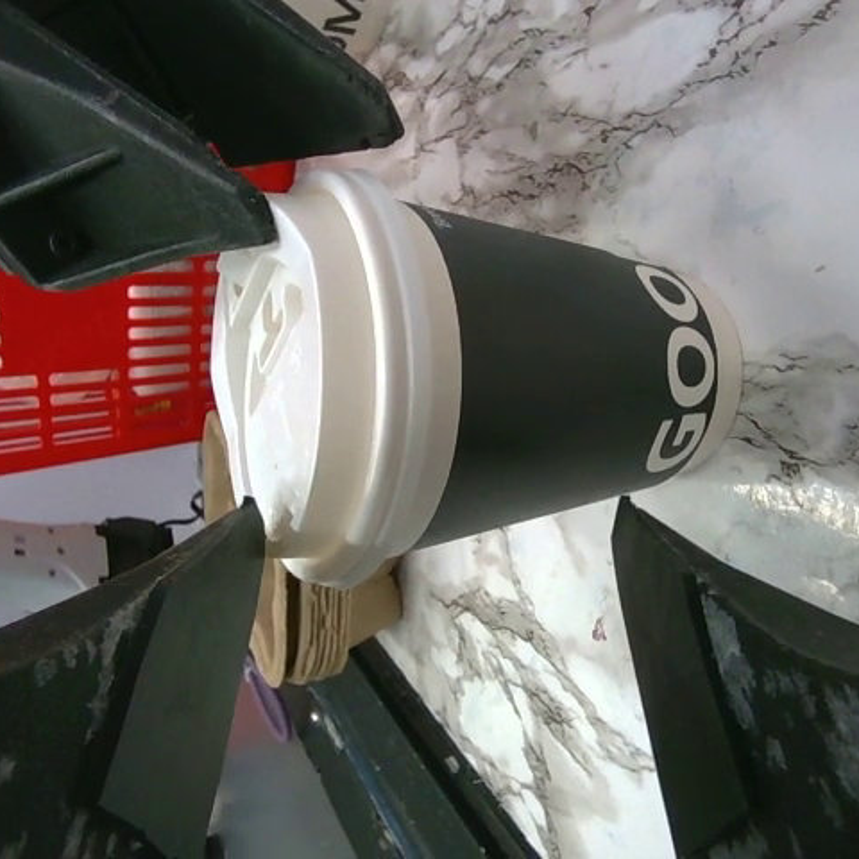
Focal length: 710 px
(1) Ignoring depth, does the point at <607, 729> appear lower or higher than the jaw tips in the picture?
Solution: Lower.
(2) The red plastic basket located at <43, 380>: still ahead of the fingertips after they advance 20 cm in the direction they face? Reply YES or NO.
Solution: YES.
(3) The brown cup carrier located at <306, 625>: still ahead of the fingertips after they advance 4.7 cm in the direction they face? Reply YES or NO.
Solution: YES.
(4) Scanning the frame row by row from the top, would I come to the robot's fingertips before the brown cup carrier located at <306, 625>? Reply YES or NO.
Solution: YES.
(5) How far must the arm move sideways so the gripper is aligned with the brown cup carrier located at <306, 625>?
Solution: Left 6.9 cm.
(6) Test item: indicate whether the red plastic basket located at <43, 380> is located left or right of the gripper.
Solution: Left.
